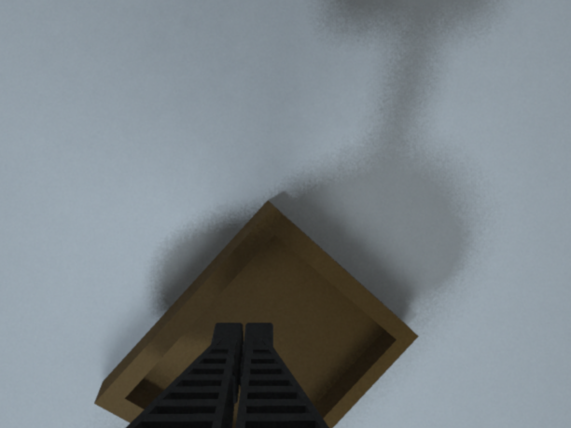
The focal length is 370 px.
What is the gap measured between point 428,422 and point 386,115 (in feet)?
0.538

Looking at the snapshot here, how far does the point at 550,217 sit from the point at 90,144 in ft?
0.691

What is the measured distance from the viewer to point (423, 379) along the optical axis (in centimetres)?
18.9

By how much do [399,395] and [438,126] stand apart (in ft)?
0.444

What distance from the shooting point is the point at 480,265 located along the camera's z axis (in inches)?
7.12

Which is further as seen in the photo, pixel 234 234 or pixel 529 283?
pixel 529 283

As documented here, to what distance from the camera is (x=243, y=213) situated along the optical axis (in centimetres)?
14.9

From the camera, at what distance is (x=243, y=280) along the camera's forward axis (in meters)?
0.152

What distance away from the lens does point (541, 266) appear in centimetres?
18.9

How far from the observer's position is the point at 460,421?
20.2 centimetres

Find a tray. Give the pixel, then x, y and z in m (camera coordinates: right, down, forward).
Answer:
[282, 296], at (-0.001, 0.036, 0.158)

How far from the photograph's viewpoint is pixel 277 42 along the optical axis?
137mm

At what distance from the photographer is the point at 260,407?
9.3 centimetres

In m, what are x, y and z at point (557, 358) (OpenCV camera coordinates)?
(0.154, 0.082, 0.207)

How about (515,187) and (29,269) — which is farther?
(515,187)

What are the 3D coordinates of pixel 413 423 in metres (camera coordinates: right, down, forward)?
(0.068, 0.112, 0.195)

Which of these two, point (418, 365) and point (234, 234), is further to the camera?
point (418, 365)

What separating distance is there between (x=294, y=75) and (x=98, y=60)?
0.069 metres
